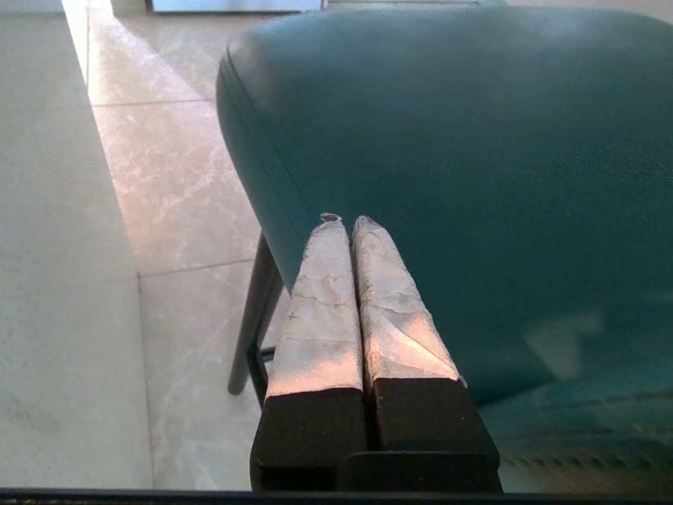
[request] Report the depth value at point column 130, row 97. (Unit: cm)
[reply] Approximately 132 centimeters.
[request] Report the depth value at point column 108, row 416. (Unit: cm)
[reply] Approximately 44 centimeters.
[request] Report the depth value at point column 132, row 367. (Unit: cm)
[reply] Approximately 67 centimeters.
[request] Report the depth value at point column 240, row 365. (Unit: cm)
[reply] Approximately 68 centimeters.
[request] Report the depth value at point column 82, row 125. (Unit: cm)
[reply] Approximately 53 centimeters.
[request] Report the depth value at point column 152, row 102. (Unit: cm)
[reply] Approximately 132 centimeters.
